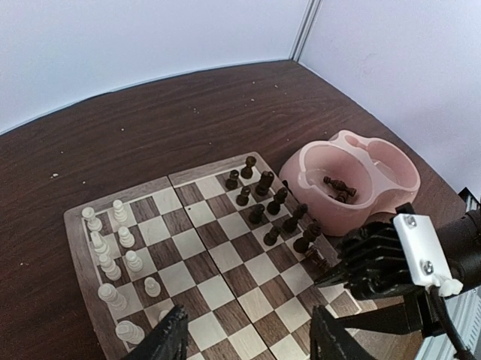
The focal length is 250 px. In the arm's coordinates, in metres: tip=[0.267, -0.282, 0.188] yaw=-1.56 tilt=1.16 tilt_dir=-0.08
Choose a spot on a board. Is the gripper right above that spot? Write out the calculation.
Board: at (248, 290)
Spot straight below the gripper: (214, 347)
Offset right in the image ≈ 0.032 m
Offset up in the image ≈ 0.063 m
Image right, in the arm's axes = (cos(yaw), sin(yaw)) = (cos(-1.56), sin(-1.56)) = (0.011, -1.000)
Image up, in the arm's axes = (-sin(yaw), cos(yaw)) = (1.000, 0.011)
Move = offset right × image right + offset up × image up = 0.032 × (0.011, -1.000) + 0.063 × (1.000, 0.011) = (0.063, -0.031) m
New position = tip + move = (0.267, -0.282) + (0.063, -0.031) = (0.330, -0.313) m
Length of the move = √(0.063² + (-0.031)²) = 0.070 m
Lined up (within 0.02 m)? 0.070 ≥ 0.02, so no
